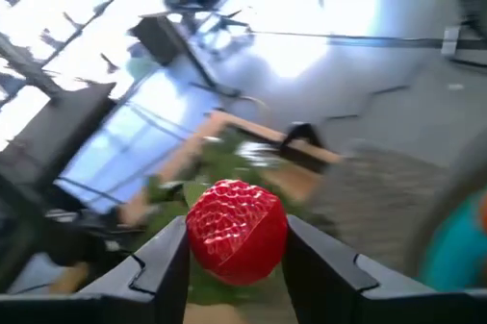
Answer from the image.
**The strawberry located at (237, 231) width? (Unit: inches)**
1.2 inches

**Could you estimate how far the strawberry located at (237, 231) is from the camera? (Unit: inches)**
3.3 inches

